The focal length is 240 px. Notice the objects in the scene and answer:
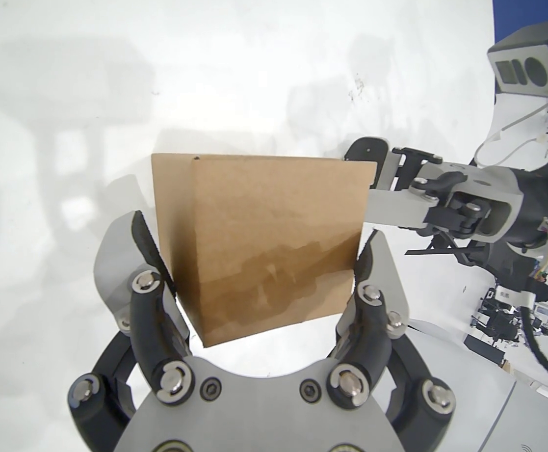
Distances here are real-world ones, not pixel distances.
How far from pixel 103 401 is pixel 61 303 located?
4.03 inches

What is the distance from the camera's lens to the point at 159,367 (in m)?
0.059

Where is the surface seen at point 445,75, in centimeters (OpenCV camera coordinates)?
(24.1, -21.0, 32.6)

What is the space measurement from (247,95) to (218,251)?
0.122 meters

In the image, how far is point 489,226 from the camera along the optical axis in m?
0.165

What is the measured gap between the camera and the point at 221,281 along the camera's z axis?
10.2 centimetres

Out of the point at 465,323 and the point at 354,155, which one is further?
the point at 465,323

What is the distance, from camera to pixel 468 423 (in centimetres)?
30.3

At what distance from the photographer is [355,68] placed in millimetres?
220

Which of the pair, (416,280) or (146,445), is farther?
(416,280)

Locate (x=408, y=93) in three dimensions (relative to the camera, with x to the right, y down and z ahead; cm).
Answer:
(16.1, -15.8, 28.3)

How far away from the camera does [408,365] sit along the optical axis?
76 millimetres

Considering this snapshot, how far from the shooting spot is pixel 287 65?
176 mm

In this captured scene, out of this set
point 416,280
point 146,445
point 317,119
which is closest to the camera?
point 146,445

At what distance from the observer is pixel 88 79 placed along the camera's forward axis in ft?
0.355

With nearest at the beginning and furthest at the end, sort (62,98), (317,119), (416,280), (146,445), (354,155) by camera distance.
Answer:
(146,445) < (62,98) < (317,119) < (354,155) < (416,280)

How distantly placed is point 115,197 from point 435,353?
1.610ft

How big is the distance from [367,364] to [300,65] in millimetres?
202

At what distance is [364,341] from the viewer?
0.232 ft

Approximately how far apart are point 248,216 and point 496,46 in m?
0.200

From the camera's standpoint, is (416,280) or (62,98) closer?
(62,98)

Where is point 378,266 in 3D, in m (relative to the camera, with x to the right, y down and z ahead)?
(0.044, 0.017, 0.101)
